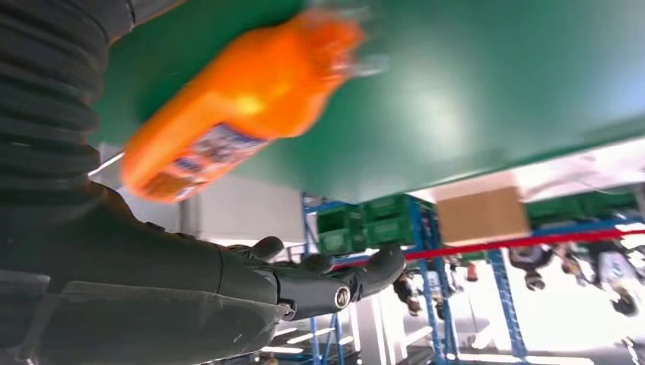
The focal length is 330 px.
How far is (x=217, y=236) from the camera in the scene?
125.7cm

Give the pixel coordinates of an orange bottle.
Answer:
(244, 99)

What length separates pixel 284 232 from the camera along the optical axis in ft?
5.129
